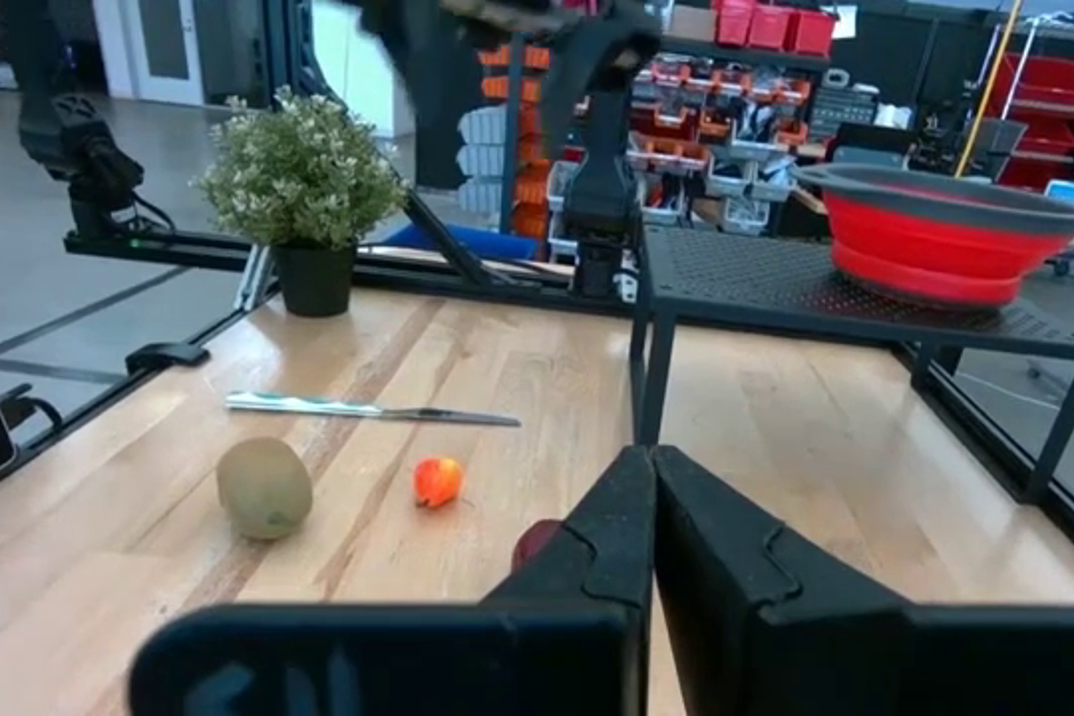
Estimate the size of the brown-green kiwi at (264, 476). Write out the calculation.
Real size ≈ 5.8 cm
Opposite edges: (264, 438), (264, 537)
Apparent size = 537 - 438 = 99 px
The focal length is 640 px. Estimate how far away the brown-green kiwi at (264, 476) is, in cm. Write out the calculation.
Depth = focal length * real size / apparent size = 640 * 5.8 / 99 = 37.5 cm
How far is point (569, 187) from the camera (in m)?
0.71
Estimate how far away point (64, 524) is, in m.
0.37
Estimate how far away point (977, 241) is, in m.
0.43
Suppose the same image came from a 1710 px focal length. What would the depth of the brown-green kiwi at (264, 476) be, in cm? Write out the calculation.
Depth = focal length * real size / apparent size = 1710 * 5.8 / 99 = 100.2 cm
